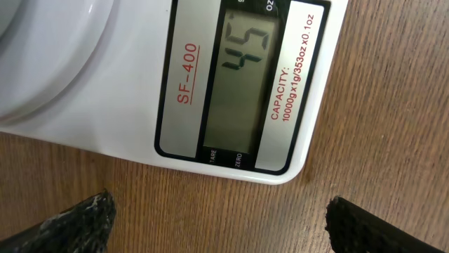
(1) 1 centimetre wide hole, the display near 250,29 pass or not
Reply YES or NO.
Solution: NO
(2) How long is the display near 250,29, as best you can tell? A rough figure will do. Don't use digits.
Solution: five centimetres
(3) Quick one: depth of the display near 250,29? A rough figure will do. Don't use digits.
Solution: eight centimetres
